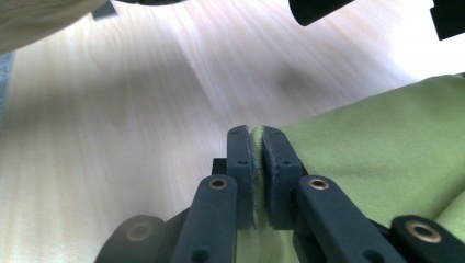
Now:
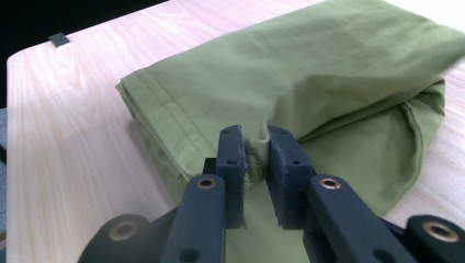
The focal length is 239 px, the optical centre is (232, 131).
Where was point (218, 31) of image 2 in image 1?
[367, 61]
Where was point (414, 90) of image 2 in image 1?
out of view
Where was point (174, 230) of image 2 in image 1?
on the gripper
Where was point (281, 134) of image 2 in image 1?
on the gripper
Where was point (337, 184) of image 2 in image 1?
on the gripper
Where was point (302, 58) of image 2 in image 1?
out of view
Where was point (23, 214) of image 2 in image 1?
out of view
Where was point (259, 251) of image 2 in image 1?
out of view
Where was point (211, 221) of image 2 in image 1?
on the gripper
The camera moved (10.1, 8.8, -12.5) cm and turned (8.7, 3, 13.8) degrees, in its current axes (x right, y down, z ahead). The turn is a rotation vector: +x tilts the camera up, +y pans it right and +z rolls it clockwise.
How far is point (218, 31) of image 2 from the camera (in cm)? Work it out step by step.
In image 1: (367, 61)
Lens distortion: small
With the camera's turn undone = (367, 61) rotated by (-8.7, -3, -13.8) degrees = (331, 74)
Parallax in x = 331 − 218 = 113 px
Pixels from centre = 331 − 232 = 99 px
Depth = (focal length × move right − pixels from centre × move ahead) / parallax = (239 × 10.1 − 99 × (-12.5)) / 113 = (2413.9 − (-1237.5)) / 113 = 3651.4 / 113 = 32.3 cm
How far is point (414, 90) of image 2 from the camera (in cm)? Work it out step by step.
In image 1: out of view, so can't triangulate
Estimated depth ≈ 17.9 cm
